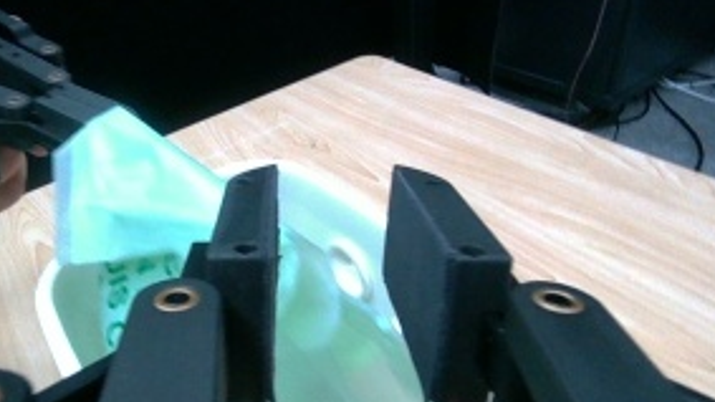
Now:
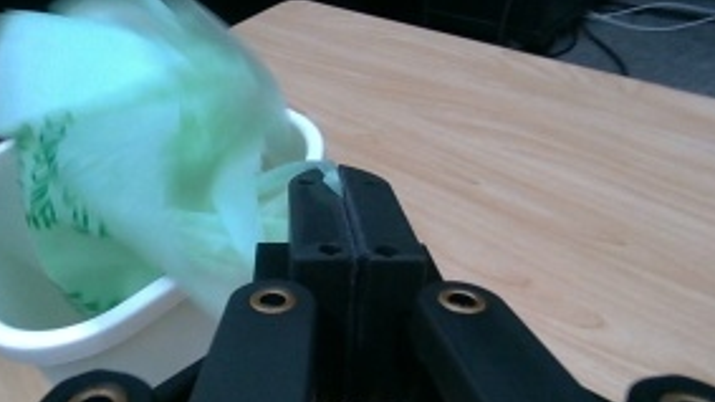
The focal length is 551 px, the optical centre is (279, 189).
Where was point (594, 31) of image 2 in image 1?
[669, 100]
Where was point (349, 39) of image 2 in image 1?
[425, 104]
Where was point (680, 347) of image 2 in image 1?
out of view
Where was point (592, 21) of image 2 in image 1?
[667, 90]
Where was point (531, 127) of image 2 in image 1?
[614, 224]
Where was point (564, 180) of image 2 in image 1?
[648, 288]
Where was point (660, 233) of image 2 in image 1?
out of view
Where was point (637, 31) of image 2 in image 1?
out of view
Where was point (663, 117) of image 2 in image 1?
out of view
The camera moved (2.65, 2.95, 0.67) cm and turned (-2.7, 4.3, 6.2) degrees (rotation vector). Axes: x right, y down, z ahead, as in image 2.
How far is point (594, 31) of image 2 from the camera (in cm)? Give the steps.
Match in image 1: (669, 100)
Lens distortion: small
Without the rotation = (669, 100) rotated by (2.7, -4.3, -6.2) degrees = (601, 40)
Shift in y = 40 - 31 = 9 px, too small to triangulate
Estimated depth ≈ 172.8 cm
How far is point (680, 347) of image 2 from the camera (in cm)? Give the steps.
Match in image 1: out of view, so can't triangulate
Estimated depth ≈ 27.1 cm
